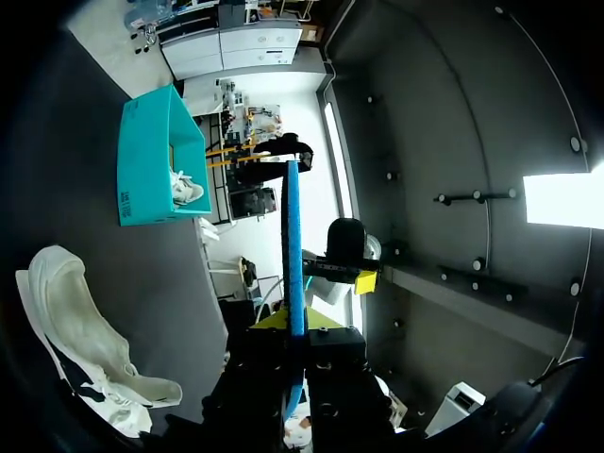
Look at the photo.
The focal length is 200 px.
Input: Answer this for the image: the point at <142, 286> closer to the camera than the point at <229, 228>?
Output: yep
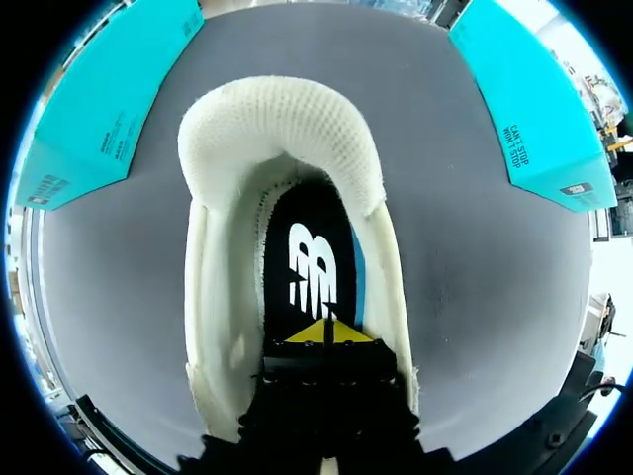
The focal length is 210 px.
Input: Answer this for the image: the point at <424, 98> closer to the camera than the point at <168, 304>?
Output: nope
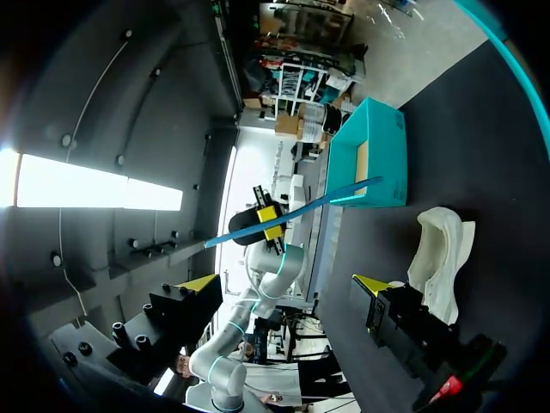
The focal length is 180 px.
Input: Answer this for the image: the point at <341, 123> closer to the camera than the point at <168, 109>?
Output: yep
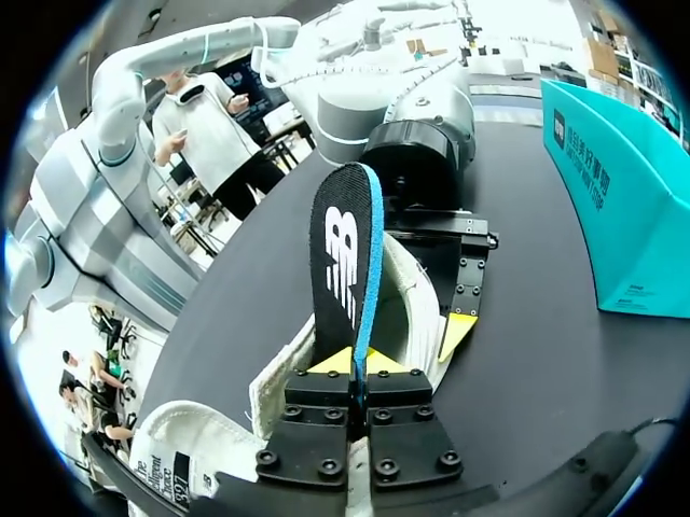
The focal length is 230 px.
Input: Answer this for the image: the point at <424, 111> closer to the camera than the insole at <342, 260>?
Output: nope
